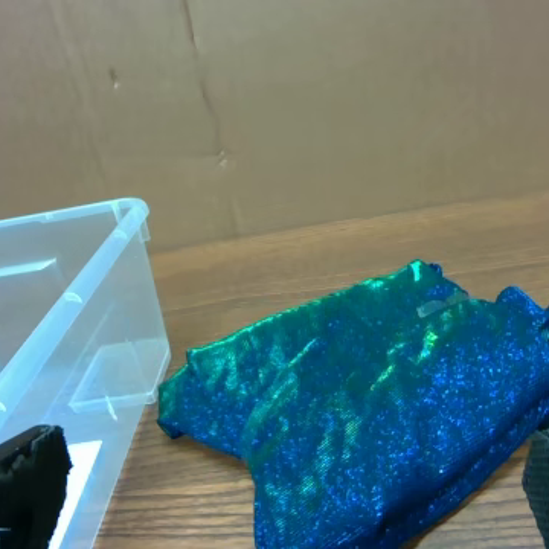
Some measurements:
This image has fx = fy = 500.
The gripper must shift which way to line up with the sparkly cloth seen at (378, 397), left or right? right
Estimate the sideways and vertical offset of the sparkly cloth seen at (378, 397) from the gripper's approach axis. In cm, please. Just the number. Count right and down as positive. (4.5, 10.4)
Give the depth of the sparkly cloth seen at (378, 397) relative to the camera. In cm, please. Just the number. 27.2
